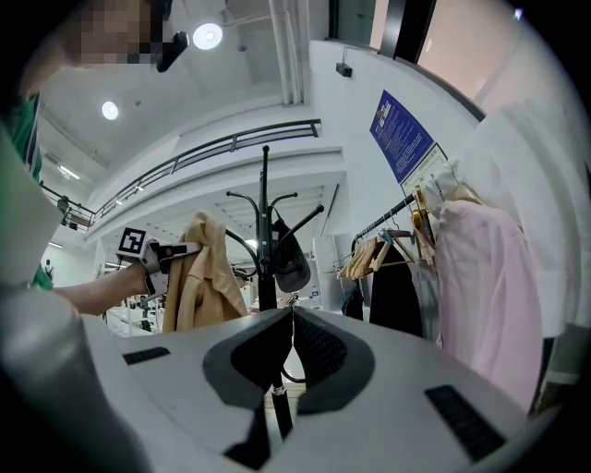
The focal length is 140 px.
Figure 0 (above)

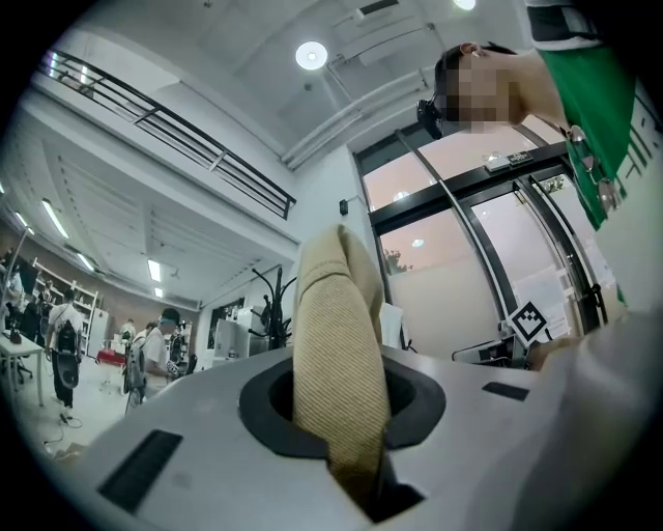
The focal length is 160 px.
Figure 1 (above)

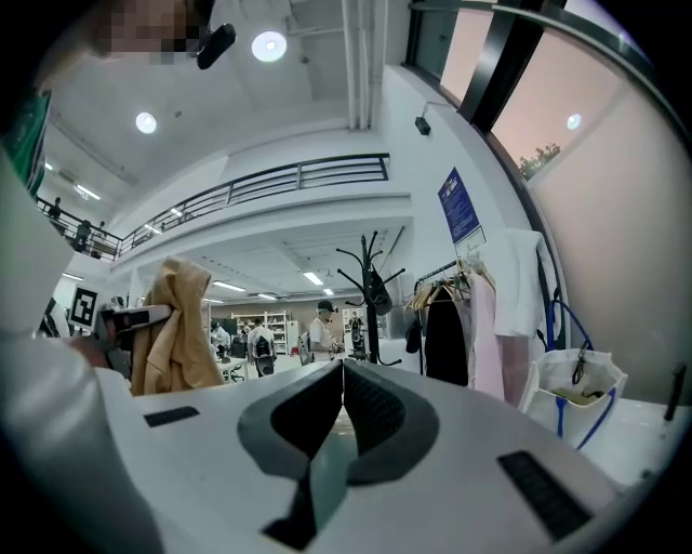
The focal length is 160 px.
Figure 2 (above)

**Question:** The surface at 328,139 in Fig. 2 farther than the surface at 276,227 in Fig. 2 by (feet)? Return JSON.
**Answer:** {"value_ft": 2.4}

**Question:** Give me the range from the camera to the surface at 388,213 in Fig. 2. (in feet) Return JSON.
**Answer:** {"value_ft": 5.9}

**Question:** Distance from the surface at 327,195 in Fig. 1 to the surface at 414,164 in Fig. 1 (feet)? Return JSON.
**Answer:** {"value_ft": 4.4}

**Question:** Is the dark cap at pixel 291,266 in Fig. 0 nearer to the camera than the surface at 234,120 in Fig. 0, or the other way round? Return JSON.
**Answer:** {"value": "dark cap at pixel 291,266 in Fig. 0"}

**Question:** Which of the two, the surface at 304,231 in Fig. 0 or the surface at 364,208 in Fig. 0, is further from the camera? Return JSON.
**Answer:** {"value": "surface at 304,231 in Fig. 0"}

